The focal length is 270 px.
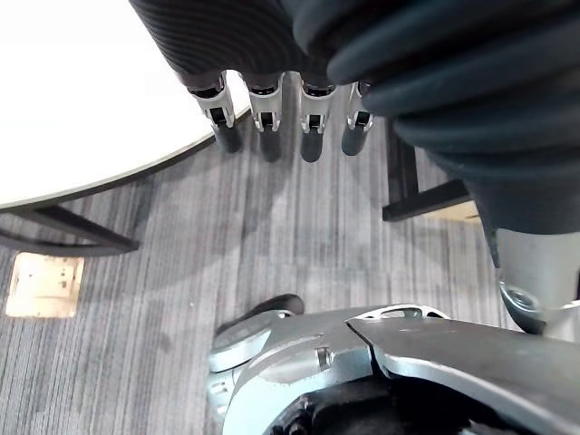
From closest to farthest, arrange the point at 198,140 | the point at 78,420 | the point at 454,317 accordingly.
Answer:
1. the point at 198,140
2. the point at 78,420
3. the point at 454,317

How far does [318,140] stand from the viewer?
0.549 ft

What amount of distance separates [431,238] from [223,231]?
0.556m

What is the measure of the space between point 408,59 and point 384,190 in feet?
2.395

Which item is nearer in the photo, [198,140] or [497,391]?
[497,391]

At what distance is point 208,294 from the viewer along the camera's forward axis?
585 millimetres

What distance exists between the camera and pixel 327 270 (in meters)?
0.665

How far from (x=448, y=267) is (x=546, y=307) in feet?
2.425

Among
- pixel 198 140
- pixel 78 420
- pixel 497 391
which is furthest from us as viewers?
pixel 78 420

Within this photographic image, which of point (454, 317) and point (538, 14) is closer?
point (538, 14)

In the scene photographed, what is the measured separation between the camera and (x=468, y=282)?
76.1 cm

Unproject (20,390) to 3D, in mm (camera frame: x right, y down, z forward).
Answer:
(-488, 289, 472)

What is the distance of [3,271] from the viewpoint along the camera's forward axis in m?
0.496

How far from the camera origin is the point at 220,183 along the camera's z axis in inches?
25.00

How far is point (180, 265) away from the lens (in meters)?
0.581

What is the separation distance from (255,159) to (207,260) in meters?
0.267

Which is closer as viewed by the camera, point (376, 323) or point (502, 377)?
point (502, 377)

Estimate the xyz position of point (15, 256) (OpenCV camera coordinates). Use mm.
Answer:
(-524, 57, 506)

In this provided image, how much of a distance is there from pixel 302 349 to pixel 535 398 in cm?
8.3

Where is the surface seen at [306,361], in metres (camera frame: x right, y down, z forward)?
(0.004, 0.059, 0.120)

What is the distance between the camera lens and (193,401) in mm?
543

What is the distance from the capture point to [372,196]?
735 mm

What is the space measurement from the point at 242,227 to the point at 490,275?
70.7 centimetres
